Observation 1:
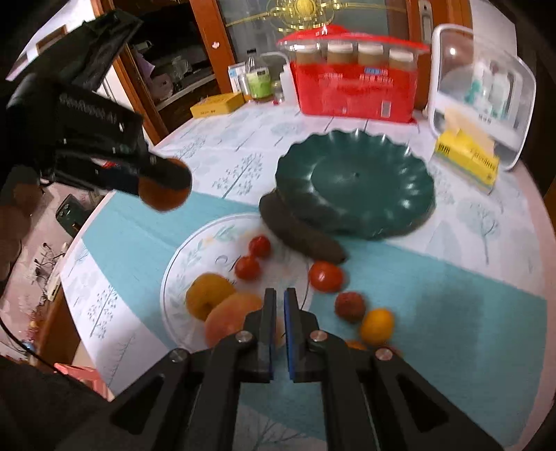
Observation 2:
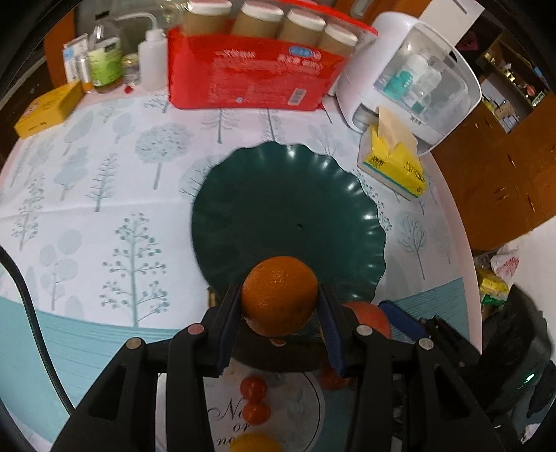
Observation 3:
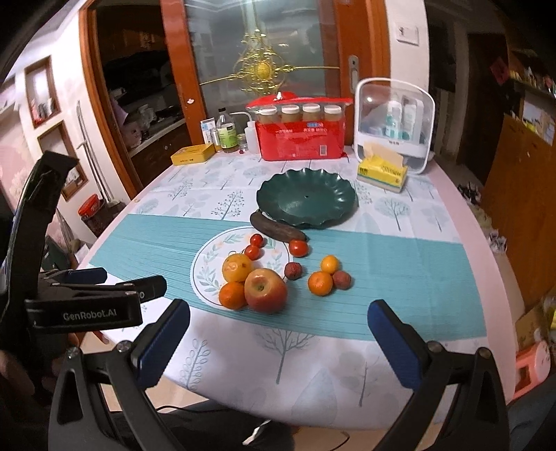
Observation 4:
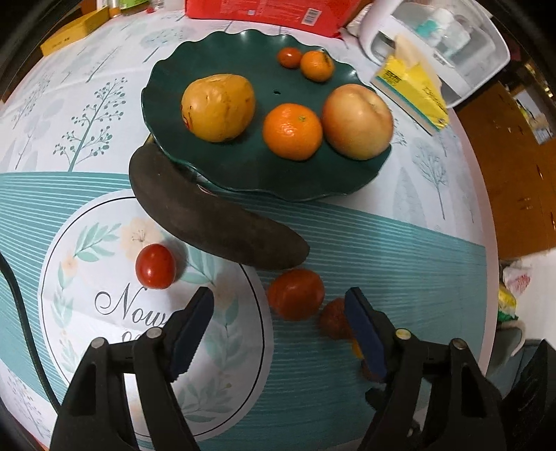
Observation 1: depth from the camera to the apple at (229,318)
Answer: About 14.6 centimetres from the camera.
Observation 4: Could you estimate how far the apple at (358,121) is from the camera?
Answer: I'd say 13.1 centimetres.
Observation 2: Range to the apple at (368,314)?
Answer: The depth is 15.8 centimetres.
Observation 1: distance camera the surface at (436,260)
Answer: Its depth is about 20.6 centimetres.
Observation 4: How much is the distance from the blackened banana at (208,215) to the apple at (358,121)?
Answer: Estimated: 12.1 centimetres.
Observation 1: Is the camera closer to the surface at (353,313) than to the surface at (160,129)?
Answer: Yes
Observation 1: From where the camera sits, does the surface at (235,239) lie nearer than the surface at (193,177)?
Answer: Yes
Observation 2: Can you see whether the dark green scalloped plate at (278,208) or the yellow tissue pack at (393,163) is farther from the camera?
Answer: That would be the yellow tissue pack.
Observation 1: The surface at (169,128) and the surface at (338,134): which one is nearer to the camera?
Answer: The surface at (338,134).
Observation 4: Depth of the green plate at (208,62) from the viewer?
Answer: Maybe 16.3 centimetres.
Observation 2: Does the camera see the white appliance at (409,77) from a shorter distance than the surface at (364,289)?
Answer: No
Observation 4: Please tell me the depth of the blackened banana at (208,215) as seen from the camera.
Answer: The depth is 11.5 centimetres.
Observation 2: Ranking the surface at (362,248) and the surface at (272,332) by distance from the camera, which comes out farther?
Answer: It's the surface at (362,248).
